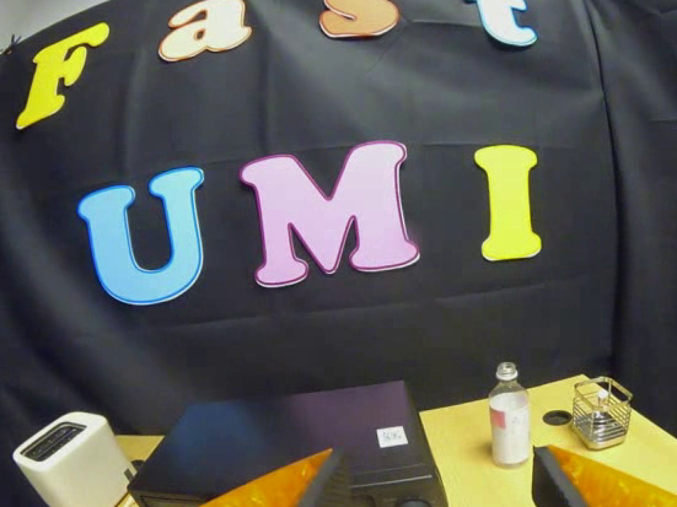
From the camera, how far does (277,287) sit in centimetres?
90.0

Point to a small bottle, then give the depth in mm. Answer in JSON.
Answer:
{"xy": [509, 416], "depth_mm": 513}

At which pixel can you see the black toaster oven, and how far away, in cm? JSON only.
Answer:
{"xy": [309, 420], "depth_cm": 44.5}

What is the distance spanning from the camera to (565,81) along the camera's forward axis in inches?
36.63

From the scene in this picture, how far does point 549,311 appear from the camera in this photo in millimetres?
930

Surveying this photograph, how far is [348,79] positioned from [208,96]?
343 mm

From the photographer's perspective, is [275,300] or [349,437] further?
[275,300]

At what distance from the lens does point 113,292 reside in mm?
882

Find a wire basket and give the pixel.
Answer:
(601,413)

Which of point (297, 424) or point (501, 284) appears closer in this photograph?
point (297, 424)

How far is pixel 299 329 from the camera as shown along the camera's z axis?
2.956 ft

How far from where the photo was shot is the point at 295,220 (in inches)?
35.49

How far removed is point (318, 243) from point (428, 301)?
295 millimetres

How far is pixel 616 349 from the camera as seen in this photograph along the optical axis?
952 mm

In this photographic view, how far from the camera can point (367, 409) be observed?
0.449 m

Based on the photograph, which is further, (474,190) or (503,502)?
(474,190)

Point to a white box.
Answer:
(73, 467)

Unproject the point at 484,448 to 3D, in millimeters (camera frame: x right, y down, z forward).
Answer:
(229, 373, 562)

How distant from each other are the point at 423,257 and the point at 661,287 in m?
0.694

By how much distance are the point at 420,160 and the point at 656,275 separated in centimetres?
74.3

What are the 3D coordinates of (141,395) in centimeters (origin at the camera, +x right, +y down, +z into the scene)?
(-52.3, 38.3, 87.9)
